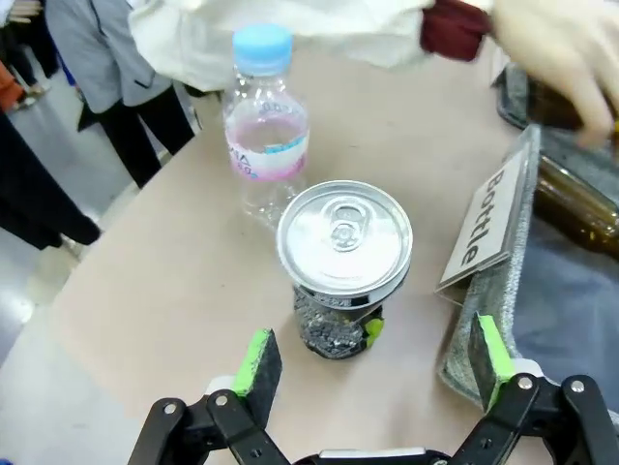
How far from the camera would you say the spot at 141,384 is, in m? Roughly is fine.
Looks like 0.23m.
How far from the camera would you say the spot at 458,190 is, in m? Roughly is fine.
Looks like 0.32m.
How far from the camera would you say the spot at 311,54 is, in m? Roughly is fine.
Looks like 0.47m.
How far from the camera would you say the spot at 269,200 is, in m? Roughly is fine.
Looks like 0.25m.
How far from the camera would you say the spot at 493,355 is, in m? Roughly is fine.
Looks like 0.10m.
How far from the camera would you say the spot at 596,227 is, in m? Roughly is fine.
Looks like 0.25m.
